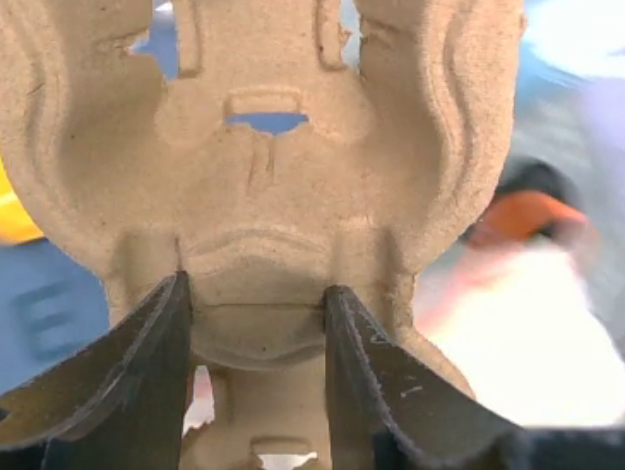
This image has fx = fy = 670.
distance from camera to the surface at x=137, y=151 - 6.3 in.
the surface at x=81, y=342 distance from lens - 20.6 in.
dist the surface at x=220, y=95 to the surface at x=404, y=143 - 1.9 in.
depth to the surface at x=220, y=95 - 6.5 in.
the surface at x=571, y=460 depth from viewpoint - 1.3 in.
